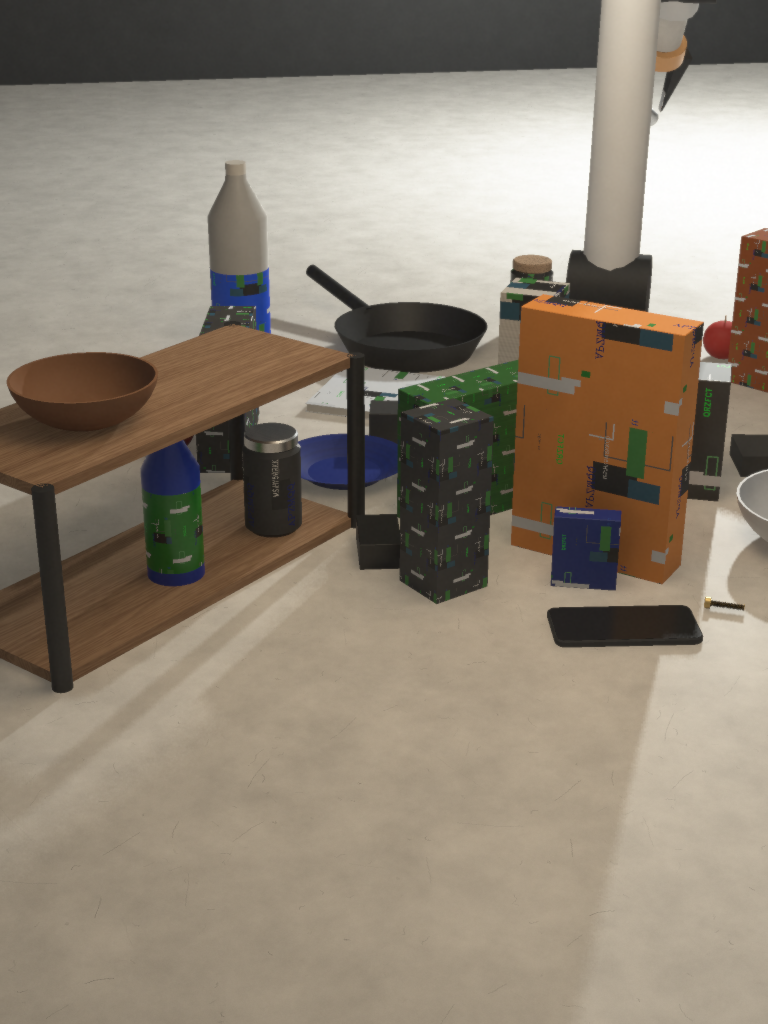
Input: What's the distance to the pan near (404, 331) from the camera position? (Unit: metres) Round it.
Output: 2.5
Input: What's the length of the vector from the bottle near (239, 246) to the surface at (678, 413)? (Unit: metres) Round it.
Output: 0.9
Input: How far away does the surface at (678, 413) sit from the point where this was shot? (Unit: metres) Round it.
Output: 1.6
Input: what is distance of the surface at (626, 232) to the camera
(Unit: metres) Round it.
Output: 2.1
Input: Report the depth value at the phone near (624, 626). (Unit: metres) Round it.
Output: 1.6
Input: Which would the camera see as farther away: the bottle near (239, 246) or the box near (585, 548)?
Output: bottle
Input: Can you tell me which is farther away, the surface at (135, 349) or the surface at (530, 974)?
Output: surface at (135, 349)
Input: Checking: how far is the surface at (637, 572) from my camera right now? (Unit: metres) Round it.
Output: 1.7
